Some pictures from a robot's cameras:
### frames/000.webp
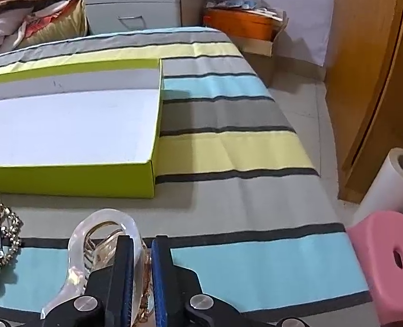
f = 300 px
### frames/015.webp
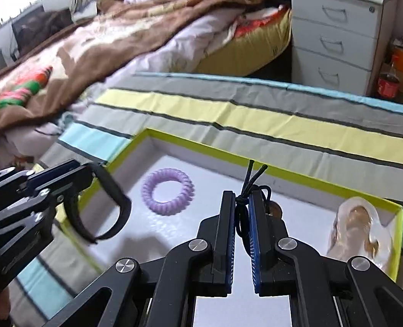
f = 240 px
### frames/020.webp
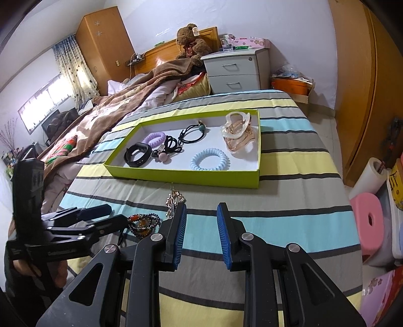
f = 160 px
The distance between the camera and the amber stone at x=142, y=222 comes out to 7 in.
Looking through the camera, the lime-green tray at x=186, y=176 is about 8 in away.
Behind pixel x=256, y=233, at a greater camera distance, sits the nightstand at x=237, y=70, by 28 in.
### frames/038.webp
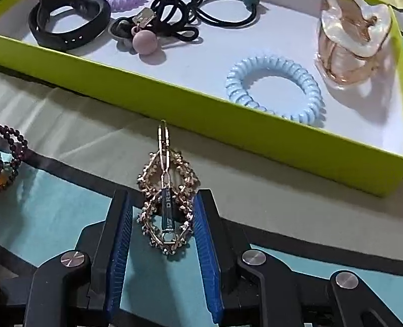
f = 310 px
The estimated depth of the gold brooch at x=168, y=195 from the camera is 5 in.
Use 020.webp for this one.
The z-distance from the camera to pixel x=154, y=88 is 33 in.
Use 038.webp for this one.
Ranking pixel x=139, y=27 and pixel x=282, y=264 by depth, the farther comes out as pixel x=139, y=27.
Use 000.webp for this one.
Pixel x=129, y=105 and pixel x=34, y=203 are 5 in apart.
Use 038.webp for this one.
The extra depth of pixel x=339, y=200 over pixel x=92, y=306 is 3 in.
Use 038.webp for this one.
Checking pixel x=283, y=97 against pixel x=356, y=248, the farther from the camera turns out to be pixel x=283, y=97.
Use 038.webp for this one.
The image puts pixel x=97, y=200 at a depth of 5 in.
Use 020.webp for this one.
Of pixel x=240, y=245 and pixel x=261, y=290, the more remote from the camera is pixel x=240, y=245.
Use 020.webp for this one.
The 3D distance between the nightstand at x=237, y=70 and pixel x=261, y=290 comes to 43 in.
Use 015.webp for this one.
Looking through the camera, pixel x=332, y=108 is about 11 in away.
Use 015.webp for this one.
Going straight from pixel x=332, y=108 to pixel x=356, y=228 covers 8 in.
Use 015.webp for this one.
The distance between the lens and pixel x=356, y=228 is 6 in.
